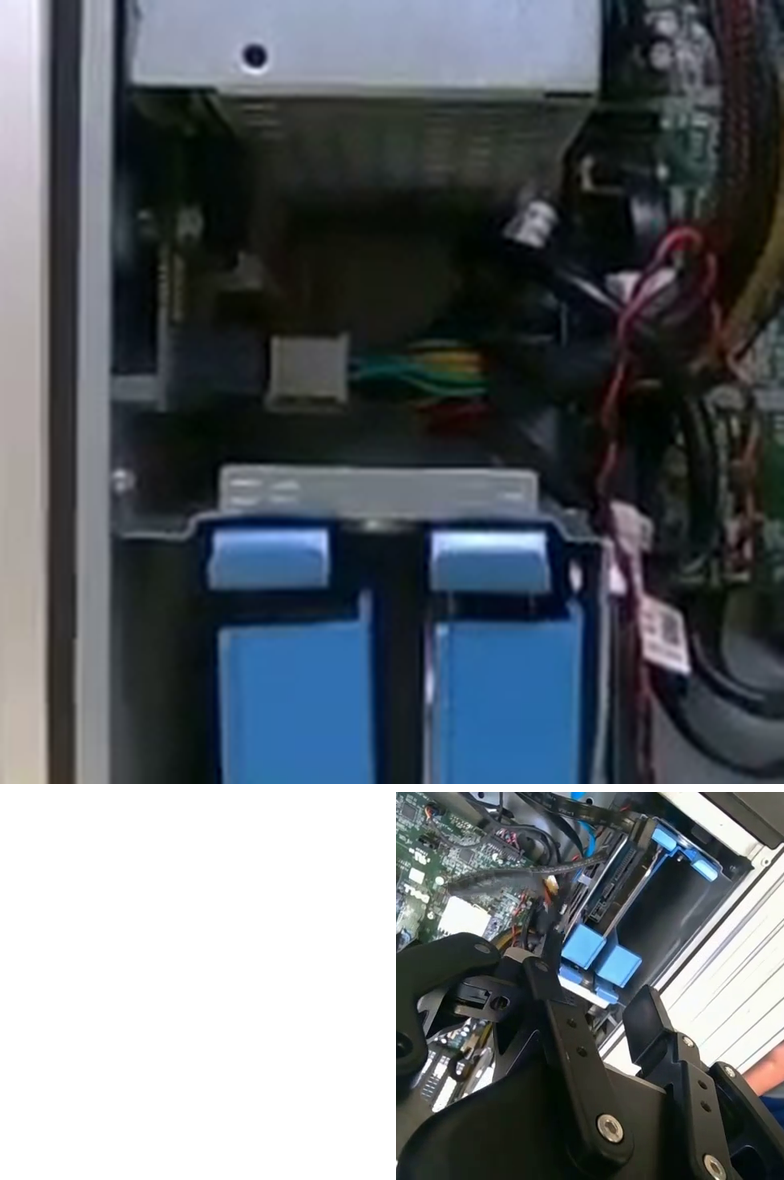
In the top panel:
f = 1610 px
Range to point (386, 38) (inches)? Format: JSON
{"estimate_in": 8.5}
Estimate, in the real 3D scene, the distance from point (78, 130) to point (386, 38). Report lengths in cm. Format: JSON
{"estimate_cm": 4.3}
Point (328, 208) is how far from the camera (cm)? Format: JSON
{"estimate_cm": 34.4}
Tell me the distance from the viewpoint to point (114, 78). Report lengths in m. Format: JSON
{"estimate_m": 0.214}
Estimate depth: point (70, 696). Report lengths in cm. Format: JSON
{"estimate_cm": 21.4}
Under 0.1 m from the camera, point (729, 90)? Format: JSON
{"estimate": false}
